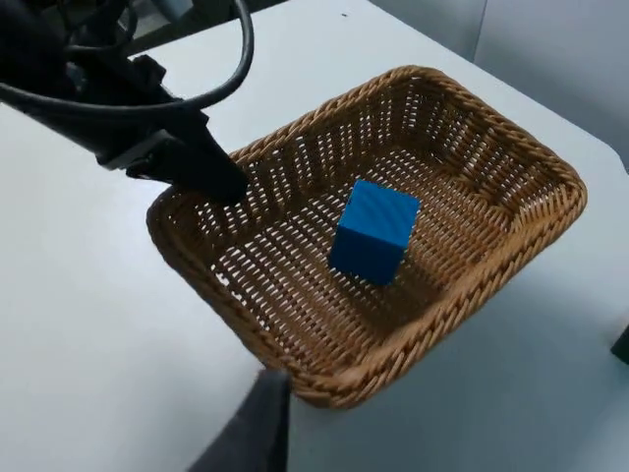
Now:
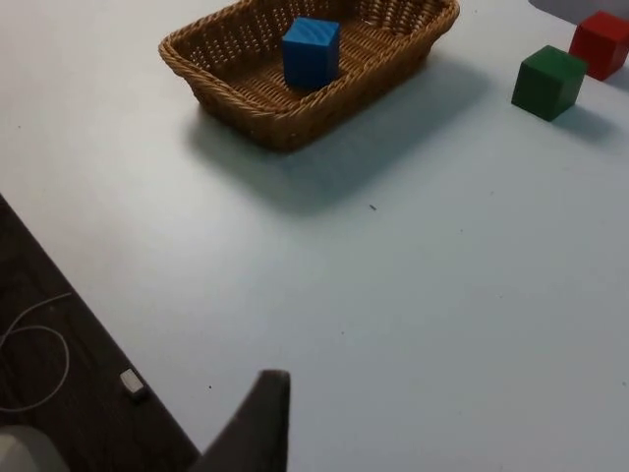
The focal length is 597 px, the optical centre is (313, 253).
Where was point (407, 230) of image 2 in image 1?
out of view
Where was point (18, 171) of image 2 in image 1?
out of view
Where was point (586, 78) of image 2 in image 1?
out of view
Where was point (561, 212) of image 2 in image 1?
out of view
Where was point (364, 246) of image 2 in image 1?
out of view
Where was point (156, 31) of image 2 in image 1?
hidden
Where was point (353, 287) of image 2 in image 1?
out of view
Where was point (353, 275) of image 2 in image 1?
out of view
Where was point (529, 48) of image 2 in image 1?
out of view
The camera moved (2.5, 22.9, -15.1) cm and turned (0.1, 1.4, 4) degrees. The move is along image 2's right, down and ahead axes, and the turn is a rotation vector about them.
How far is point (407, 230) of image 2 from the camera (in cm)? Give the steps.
Match in image 1: out of view, so can't triangulate
Depth ≈ 53.1 cm
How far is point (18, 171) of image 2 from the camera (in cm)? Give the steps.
Match in image 1: out of view, so can't triangulate
Depth ≈ 58.6 cm
